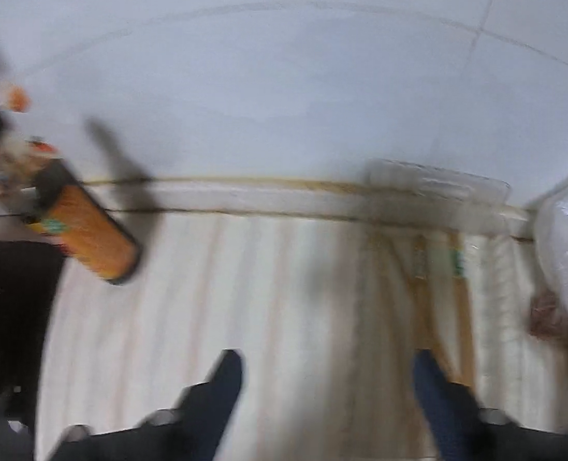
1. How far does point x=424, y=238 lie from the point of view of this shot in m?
roughly 0.330 m
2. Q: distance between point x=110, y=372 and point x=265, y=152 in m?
roughly 0.284 m
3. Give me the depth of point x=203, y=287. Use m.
roughly 0.325 m
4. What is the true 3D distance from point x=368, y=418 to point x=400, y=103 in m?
roughly 0.275 m
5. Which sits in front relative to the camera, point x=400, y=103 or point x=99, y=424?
point x=400, y=103
